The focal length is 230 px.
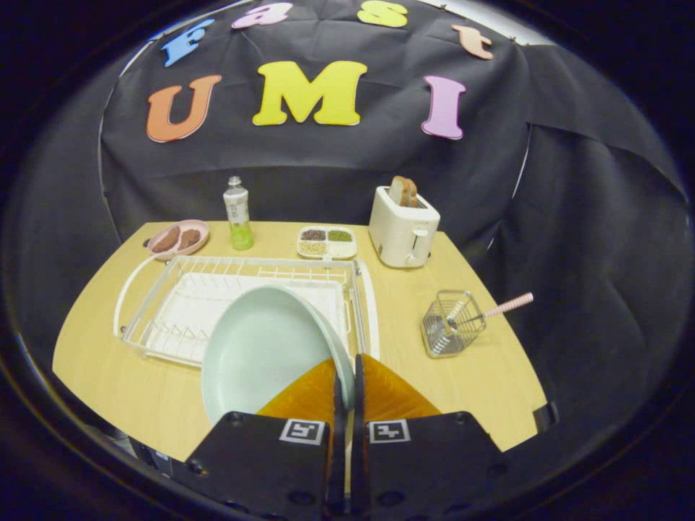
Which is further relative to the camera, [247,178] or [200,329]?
[247,178]

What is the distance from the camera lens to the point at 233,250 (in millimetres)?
575

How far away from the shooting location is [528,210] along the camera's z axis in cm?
68.4

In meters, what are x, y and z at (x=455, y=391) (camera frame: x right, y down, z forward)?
(0.175, 0.243, 0.290)

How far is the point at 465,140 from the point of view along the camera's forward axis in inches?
26.02

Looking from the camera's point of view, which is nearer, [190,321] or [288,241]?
[190,321]

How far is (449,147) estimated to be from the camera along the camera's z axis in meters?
0.683

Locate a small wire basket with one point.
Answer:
(451, 323)

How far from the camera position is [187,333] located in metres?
0.321

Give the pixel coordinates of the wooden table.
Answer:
(122,391)

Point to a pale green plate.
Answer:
[260,346]

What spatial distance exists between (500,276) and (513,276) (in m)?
0.080

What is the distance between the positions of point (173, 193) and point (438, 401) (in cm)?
99.7

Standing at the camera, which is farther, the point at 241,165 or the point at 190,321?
the point at 241,165

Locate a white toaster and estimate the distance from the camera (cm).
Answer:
[402, 226], 50.7 cm

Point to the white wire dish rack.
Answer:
(174, 290)

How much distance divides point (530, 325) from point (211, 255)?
3.508 ft

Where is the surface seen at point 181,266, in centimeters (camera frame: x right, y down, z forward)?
(-37.9, 1.3, 43.2)

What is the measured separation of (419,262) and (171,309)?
1.905 feet

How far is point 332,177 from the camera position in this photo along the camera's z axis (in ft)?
2.362

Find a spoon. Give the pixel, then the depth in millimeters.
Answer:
(499, 309), 286 millimeters

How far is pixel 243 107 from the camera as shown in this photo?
0.514m

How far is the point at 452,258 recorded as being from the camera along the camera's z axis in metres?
0.639
